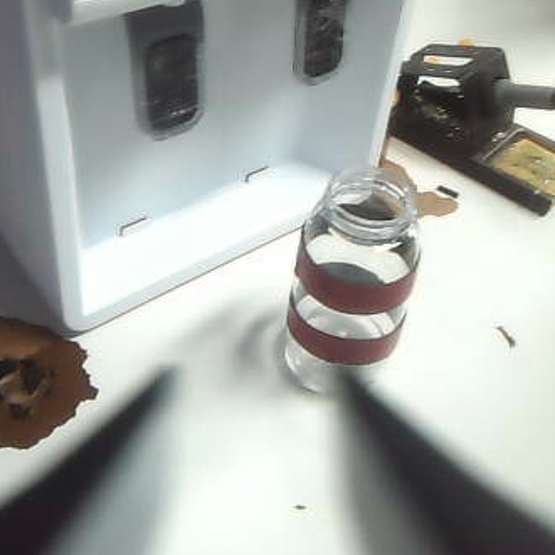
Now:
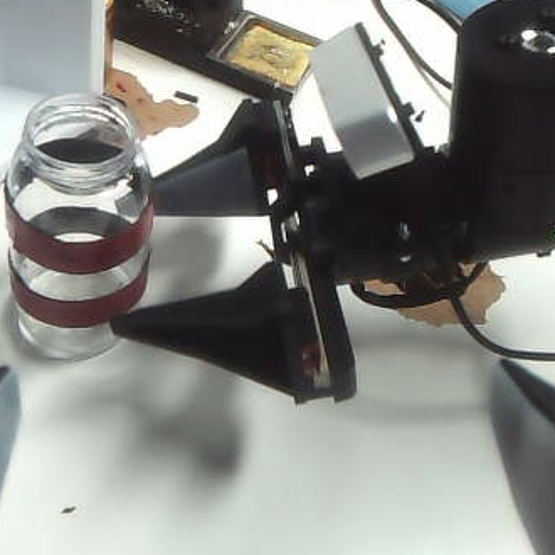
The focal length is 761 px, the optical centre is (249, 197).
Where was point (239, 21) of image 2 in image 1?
[508, 132]
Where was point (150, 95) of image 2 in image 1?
[415, 185]
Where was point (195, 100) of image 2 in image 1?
[456, 195]
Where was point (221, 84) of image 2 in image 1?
[482, 185]
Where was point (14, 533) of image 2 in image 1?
[255, 513]
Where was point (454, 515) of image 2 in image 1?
out of view
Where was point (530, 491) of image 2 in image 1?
on the gripper
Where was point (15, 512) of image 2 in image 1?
[259, 496]
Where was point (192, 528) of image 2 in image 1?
out of view
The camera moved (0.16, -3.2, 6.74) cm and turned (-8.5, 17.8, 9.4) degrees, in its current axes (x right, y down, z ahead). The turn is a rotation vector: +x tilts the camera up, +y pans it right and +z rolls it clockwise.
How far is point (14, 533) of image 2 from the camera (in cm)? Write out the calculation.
Same point in image 1: (255, 513)
Lens distortion: small
With the camera's turn undone = (255, 513) rotated by (8.5, -17.8, -9.4) degrees = (61, 410)
Shift in y = 410 - 533 = -123 px
Pixels from centre = 410 - 197 = 213 px
Depth = (focal length × move down - pixels from centre × move ahead) / shift = (761 × (-3.2) - 213 × 6.74) / (-123) = (-2435.2 - 1435.62) / (-123) = -3870.82 / (-123) = 31.5 cm
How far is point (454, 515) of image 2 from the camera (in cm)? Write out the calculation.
Same point in image 1: out of view, so can't triangulate
Estimated depth ≈ 35.7 cm
